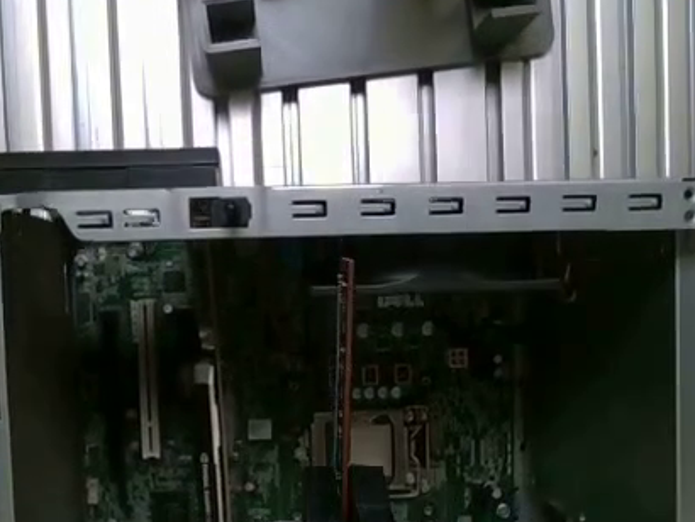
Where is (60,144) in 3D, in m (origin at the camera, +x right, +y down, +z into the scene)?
(-0.163, -0.066, 0.372)

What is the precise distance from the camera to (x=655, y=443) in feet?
0.855

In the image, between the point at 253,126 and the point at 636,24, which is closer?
the point at 253,126

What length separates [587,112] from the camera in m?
0.406

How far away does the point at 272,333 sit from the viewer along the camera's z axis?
373 millimetres

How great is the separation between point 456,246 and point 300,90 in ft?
0.608

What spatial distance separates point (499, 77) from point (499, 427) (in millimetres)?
202

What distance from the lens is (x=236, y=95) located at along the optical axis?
384 mm

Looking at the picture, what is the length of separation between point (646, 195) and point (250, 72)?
220 mm

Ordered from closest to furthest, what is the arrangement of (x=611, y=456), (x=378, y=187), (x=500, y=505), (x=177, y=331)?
(x=378, y=187), (x=611, y=456), (x=177, y=331), (x=500, y=505)

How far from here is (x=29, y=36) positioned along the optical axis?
0.372 metres

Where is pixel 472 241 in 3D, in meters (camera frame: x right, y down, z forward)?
(0.043, -0.006, 0.242)

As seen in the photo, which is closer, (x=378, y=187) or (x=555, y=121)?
(x=378, y=187)

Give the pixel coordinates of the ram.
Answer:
(348,346)

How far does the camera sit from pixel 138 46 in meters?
0.379

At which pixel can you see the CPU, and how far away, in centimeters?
(366, 446), 37.0 centimeters

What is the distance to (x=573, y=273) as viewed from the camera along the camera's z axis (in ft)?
1.078

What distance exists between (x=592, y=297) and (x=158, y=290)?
22.1cm

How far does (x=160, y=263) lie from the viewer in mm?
365
